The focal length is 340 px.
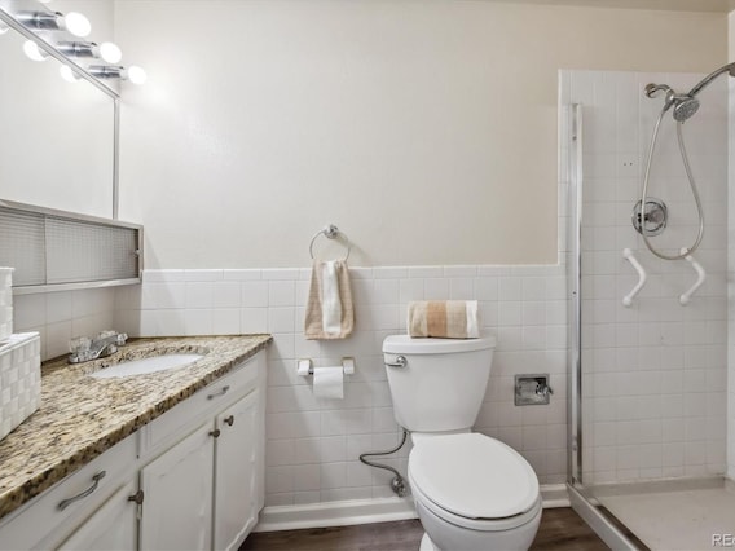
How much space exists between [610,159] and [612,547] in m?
1.64

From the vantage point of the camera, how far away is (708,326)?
61.2 inches

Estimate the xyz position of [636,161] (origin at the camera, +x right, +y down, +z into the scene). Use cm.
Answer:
(127, -54, 154)

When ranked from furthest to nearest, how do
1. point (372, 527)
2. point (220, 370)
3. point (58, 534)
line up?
point (372, 527) > point (220, 370) > point (58, 534)

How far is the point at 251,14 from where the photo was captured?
1533mm

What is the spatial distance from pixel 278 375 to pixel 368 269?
2.02 ft

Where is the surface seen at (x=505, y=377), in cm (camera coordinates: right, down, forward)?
(64, 47, 154)

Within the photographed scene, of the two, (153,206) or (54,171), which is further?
(153,206)

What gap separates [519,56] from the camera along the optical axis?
5.09 ft

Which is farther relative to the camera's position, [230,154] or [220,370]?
[230,154]

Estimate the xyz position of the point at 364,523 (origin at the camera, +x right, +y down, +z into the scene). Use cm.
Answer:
(-1, 109, 148)

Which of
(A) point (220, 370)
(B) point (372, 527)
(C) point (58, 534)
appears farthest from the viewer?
(B) point (372, 527)

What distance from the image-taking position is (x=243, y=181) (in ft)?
5.04

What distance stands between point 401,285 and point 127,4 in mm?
1724

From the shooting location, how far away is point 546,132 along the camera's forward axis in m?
1.56

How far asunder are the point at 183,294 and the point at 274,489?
952mm

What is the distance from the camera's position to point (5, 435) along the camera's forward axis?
0.66 m

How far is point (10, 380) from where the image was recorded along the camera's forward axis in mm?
691

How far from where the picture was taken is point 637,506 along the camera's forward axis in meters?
1.48

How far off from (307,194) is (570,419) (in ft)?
5.29

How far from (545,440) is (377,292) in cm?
106

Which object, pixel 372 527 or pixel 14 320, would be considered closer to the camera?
pixel 14 320

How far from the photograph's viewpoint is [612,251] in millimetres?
1536
